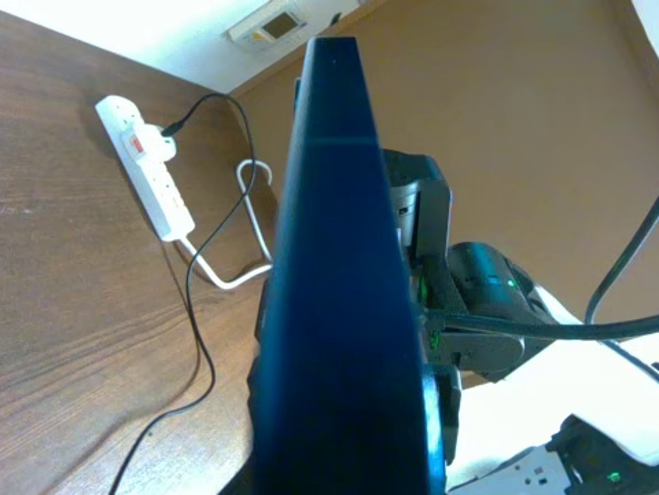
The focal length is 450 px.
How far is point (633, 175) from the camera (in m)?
0.84
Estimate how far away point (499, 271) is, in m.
0.29
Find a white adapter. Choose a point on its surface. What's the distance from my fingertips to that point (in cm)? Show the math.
Where the fingertips would meet: at (332, 406), depth ≈ 9.5 cm
White adapter: at (146, 149), depth ≈ 57.0 cm
Ahead = object depth − fingertip depth = 57.0 − 9.5 = 47.5 cm
Right of the fingertips ≈ -24.4 cm
Down from the fingertips ≈ -16.1 cm
Total distance = √(ahead² + right² + down²) = √(47.5² + (-24.4)² + (-16.1)²) = 55.8 cm
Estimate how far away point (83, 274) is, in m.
0.46
